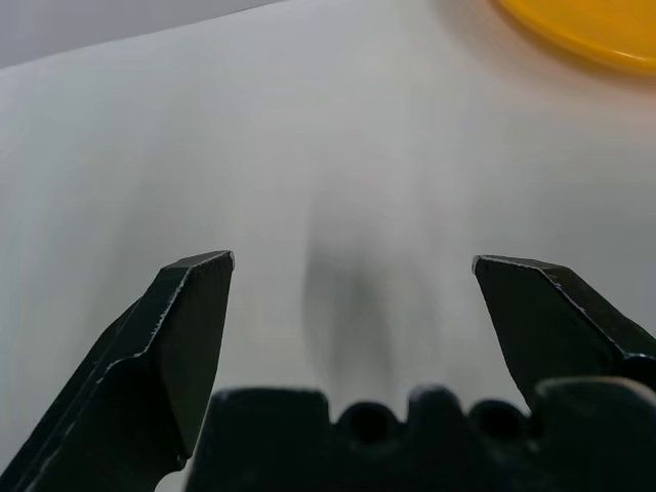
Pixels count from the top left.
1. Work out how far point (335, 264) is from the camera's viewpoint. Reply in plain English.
Point (335, 264) appears at a camera distance of 0.150m.
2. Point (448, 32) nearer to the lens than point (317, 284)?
No.
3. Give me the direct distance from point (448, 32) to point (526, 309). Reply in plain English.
A string stretched from point (448, 32) to point (526, 309) would measure 0.161m.
